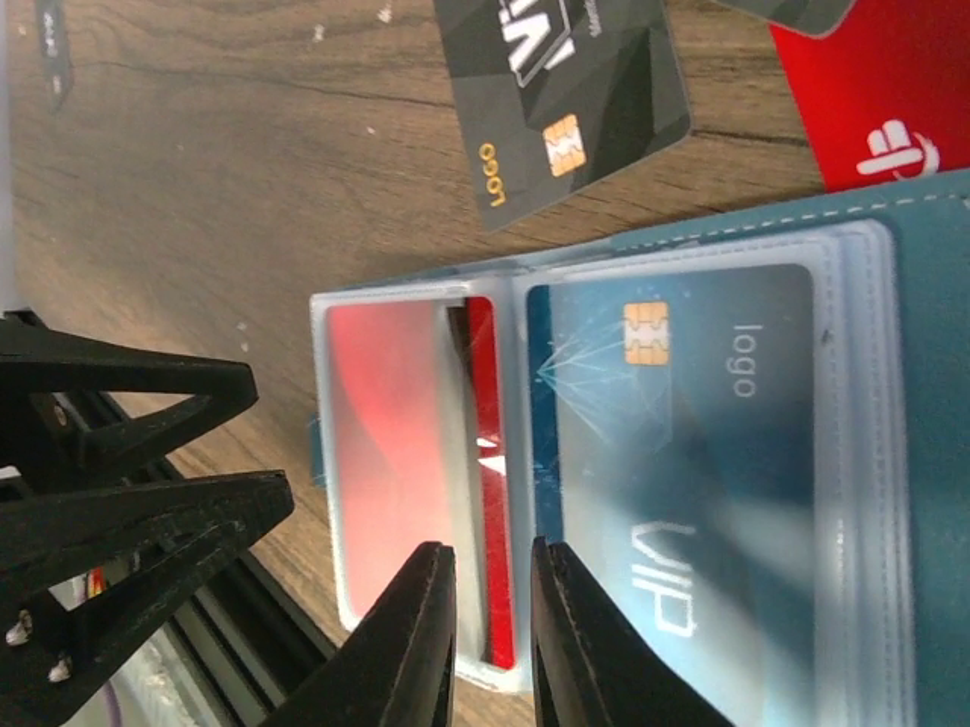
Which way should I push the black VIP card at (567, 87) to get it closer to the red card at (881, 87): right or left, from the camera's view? right
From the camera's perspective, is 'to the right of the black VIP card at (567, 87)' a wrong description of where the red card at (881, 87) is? no
